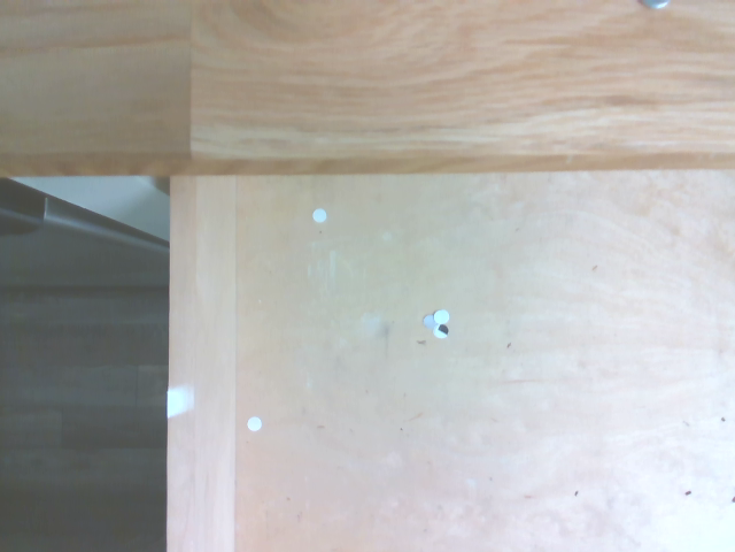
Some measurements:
Query: Pixel (47, 30) — depth in cm? Number only.
Result: 22.7
Query: How distant is pixel (640, 510) from pixel (602, 120) in cm? Number only.
Result: 26.9
Query: distance from pixel (598, 263) to pixel (231, 188) in cm? Number only.
Result: 21.8
Query: Quick one: depth of pixel (640, 510) in cm? Number only.
Result: 40.1
Query: Pixel (598, 263) — depth in cm? Number only.
Result: 40.4
Query: What's the z-distance of pixel (602, 120) from the camera in cm? Number only.
Result: 22.2
Query: Nearer to camera: pixel (298, 102), or pixel (231, 188)?
Result: pixel (298, 102)
Query: is pixel (217, 365) further away than 20 centimeters from cam
Yes or no?
Result: Yes.
